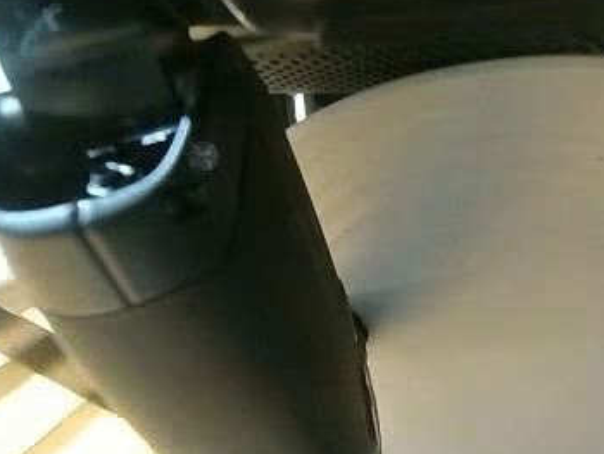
Which sits further from the lens, pixel (415, 261) or pixel (226, 432)? Answer in a sentence.
Answer: Pixel (415, 261) sits farther back.
So how far away from us is pixel (482, 95) in this picture? Tell me briefly.
Answer: Looks like 9.6 centimeters.
How far is it from pixel (226, 432) over to pixel (396, 302)? Tell me briefly.
Answer: Roughly 6.9 centimeters in a straight line.
Distance, pixel (482, 95) to pixel (415, 261)? Tell me briefly.
Answer: Looks like 4.3 centimeters.
How far is pixel (541, 173) located from pixel (425, 214)? Tell me briefly.
Answer: Just about 2.6 centimeters.
